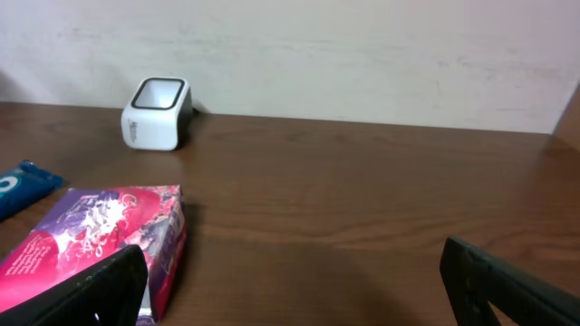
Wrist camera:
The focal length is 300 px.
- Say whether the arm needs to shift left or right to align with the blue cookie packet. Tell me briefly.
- Left, judging by the image.
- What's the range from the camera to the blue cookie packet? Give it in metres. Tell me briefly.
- Roughly 0.349 meters from the viewpoint.
